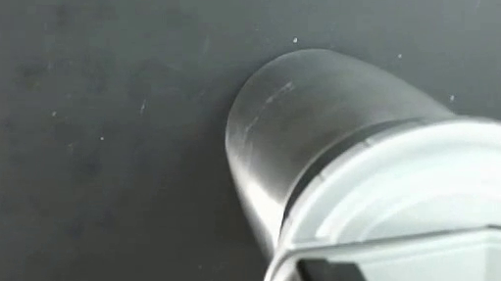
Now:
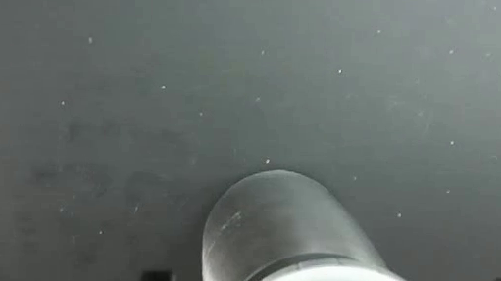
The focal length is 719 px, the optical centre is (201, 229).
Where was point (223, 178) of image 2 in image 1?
[243, 65]
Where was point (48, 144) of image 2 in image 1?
[33, 34]
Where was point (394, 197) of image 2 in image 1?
[446, 76]
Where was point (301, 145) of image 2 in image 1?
[335, 18]
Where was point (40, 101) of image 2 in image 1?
out of view
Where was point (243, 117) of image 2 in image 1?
out of view
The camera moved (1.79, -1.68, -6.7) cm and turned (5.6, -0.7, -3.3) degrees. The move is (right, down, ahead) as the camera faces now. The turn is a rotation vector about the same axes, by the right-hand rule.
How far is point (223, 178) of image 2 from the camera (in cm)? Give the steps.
In image 1: (243, 65)
Lens distortion: small
Corrected for the turn = (243, 65) rotated by (-5.6, 0.7, 3.3) degrees = (258, 140)
Parallax in y = 140 - 178 = -38 px
Pixels from centre = 140 - 229 = -89 px
Depth = (focal length * move down - pixels from centre * move ahead) / parallax = (719 * (-1.68) - (-89) * (-6.7)) / (-38) = (-1207.92 - 596.3) / (-38) = -1804.22 / (-38) = 47.5 cm
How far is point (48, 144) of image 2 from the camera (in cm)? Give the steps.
In image 1: (33, 34)
Lens distortion: small
Corrected for the turn = (33, 34) rotated by (-5.6, 0.7, 3.3) degrees = (55, 99)
Parallax in y = 99 - 144 = -45 px
Pixels from centre = 99 - 229 = -130 px
Depth = (focal length * move down - pixels from centre * move ahead) / parallax = (719 * (-1.68) - (-130) * (-6.7)) / (-45) = (-1207.92 - 871) / (-45) = -2078.92 / (-45) = 46.2 cm
